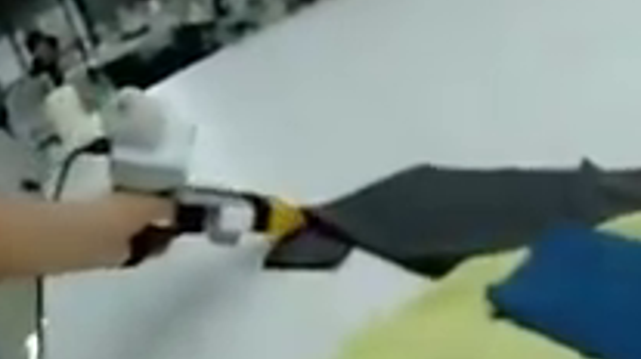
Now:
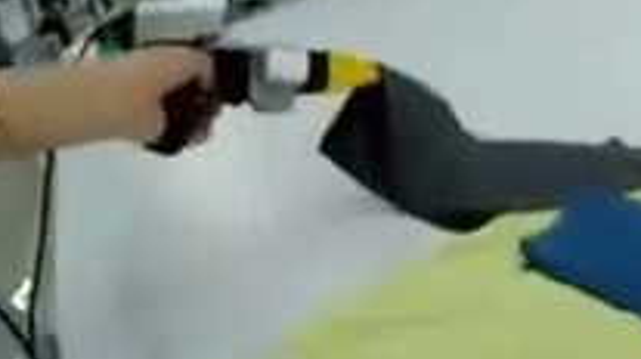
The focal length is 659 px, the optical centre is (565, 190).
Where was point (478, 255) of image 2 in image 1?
[447, 305]
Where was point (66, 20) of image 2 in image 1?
[56, 59]
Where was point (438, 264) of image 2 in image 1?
[408, 317]
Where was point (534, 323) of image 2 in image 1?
out of view
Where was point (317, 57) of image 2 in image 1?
moved
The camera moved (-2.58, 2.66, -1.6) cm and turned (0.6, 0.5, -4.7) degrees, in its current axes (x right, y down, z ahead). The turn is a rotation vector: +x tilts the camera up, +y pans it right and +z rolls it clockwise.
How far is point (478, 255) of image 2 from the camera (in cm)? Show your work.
Match in image 1: (447, 305)
Lens distortion: small
Corrected for the turn = (447, 305) rotated by (-0.6, -0.5, 4.7) degrees = (431, 302)
Shift in x = 431 - 478 = -47 px
Pixels from centre = 431 - 565 = -134 px
Depth = (focal length * move right - pixels from centre * move ahead) / shift = (659 * (-2.58) - (-134) * (-1.6)) / (-47) = (-1700.22 - 214.4) / (-47) = -1914.62 / (-47) = 40.7 cm
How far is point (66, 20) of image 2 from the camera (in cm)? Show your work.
Match in image 1: (56, 59)
Lens distortion: too large to triangulate
Estimated depth ≈ 403.0 cm
